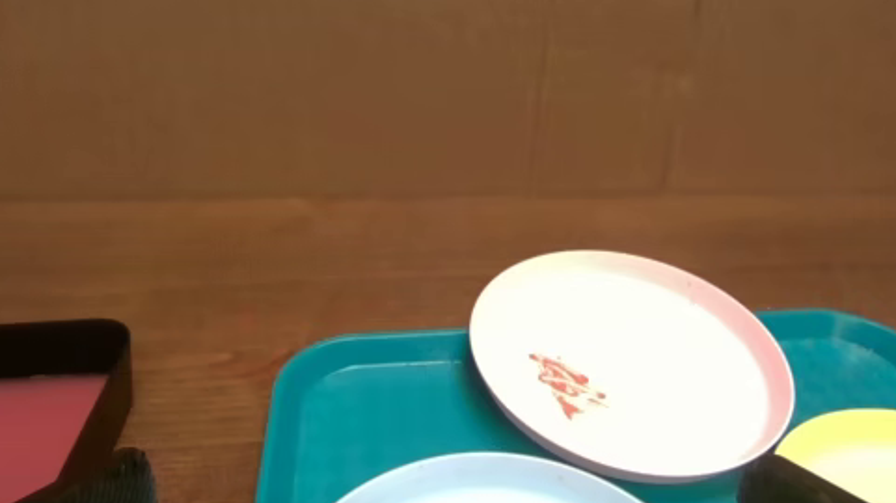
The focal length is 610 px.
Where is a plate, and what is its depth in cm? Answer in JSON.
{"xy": [636, 369], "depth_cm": 37.2}
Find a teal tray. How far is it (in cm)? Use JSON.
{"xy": [382, 405], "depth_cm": 34.7}
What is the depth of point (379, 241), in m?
0.531
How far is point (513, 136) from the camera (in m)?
0.609
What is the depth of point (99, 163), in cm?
58.2
